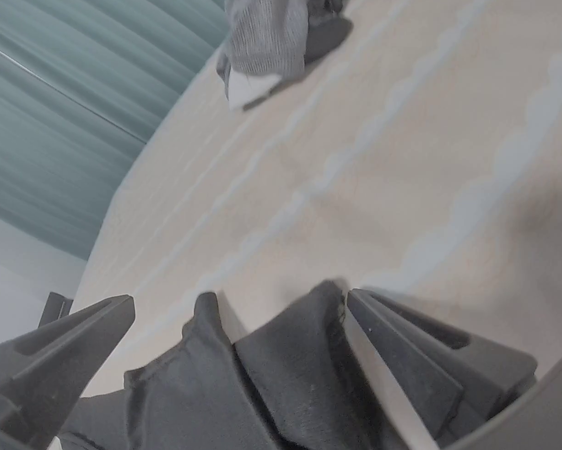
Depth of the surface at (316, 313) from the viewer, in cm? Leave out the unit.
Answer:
11.1
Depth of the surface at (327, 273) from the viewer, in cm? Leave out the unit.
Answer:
12.6
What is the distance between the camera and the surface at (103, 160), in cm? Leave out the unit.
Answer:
142.0
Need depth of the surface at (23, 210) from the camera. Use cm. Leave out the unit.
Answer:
140.2
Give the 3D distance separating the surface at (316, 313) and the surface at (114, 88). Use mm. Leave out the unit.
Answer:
1695
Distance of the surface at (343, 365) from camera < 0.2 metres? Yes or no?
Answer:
Yes.
